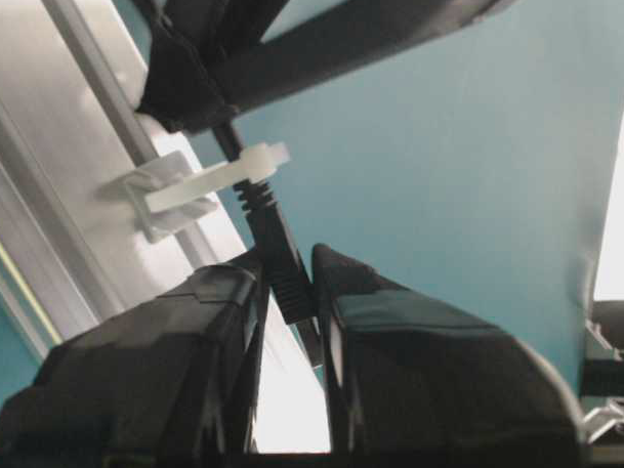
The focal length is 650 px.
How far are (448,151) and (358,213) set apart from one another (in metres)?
0.066

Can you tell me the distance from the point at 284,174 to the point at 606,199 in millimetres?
234

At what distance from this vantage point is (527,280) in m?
0.323

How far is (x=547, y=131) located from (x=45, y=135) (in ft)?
0.897

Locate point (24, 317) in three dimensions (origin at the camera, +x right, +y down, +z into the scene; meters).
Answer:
(-0.072, 0.021, 0.162)

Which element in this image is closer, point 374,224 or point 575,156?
point 374,224

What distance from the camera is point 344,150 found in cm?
25.7

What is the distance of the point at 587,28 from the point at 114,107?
1.061 feet

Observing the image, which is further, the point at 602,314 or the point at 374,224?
the point at 602,314

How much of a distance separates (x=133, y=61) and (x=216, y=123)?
3.5 cm

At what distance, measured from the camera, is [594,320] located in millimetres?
356

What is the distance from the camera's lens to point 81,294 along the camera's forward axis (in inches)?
6.29

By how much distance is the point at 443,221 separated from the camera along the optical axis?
28.8 cm

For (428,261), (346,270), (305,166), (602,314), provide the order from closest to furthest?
(346,270)
(305,166)
(428,261)
(602,314)

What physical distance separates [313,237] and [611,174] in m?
0.235

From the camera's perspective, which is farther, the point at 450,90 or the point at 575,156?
the point at 575,156

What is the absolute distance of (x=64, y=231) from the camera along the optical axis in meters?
0.159

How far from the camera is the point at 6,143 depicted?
15.3cm

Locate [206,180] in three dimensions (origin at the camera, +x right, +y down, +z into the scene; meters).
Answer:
(-0.026, -0.013, 0.162)

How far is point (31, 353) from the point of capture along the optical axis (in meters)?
0.174

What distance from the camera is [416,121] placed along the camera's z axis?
28.5 centimetres

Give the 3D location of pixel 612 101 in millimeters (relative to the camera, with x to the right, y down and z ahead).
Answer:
(184, -81, 402)

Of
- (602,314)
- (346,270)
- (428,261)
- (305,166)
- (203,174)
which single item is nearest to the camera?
(346,270)
